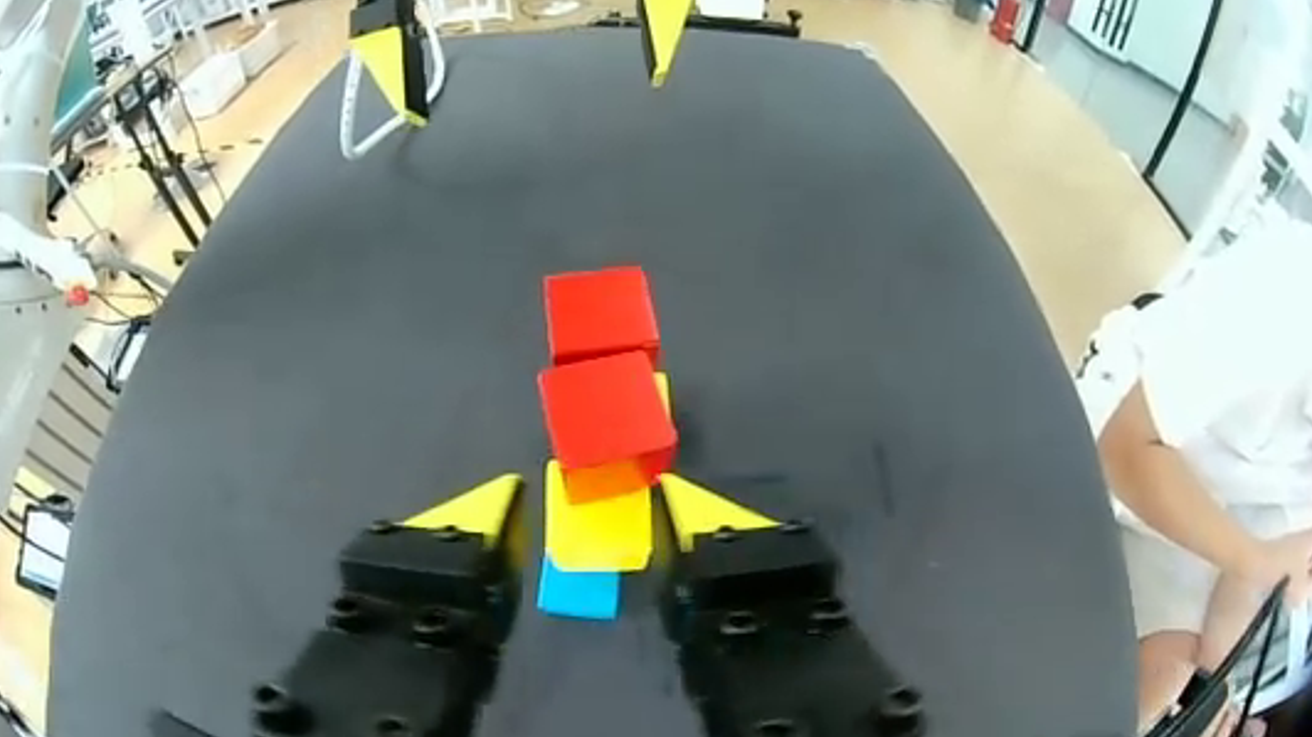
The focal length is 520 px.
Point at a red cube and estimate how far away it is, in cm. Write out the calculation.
Location: (600, 311)
Edge pixels: (546, 315), (654, 315)
Apparent span = 654 - 546 = 108 px
True span: about 3.1 cm
Distance = focal length * true span / apparent span = 520 * 3.1 / 108 = 14.9 cm
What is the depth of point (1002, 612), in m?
0.169
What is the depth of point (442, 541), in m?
0.075
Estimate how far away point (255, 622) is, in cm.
17.4
